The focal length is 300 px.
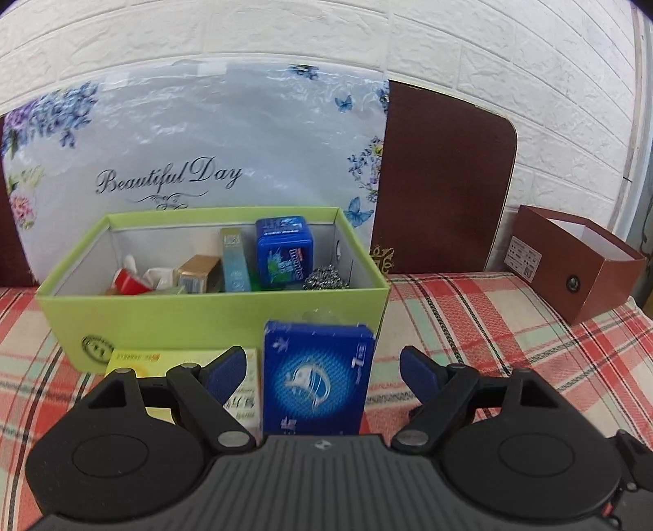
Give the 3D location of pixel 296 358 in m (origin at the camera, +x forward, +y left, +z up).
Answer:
(0.147, 0.013, -0.041)

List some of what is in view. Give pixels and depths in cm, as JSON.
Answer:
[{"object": "yellow box", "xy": [135, 360], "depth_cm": 18.9}, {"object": "blue box", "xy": [317, 378], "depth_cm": 15.0}, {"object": "green bin", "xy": [212, 319], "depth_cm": 19.5}]

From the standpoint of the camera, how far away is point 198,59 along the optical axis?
9.43 inches

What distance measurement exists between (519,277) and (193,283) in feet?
1.531

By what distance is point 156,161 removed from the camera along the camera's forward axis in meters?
0.270

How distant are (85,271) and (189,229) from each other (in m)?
0.127

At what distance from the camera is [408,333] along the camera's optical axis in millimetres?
302

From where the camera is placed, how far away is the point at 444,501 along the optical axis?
0.129ft

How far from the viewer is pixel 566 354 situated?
0.914 feet

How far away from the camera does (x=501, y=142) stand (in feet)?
1.101

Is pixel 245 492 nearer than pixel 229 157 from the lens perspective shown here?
Yes

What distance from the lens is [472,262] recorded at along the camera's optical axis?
1.407 feet

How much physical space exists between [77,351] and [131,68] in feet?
0.950

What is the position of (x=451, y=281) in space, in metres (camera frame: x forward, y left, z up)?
(0.388, -0.177, -0.007)

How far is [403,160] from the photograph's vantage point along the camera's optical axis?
32.9 centimetres

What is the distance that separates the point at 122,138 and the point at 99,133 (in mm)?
31

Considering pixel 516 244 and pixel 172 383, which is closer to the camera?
pixel 172 383

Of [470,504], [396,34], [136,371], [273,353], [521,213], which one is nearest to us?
[470,504]
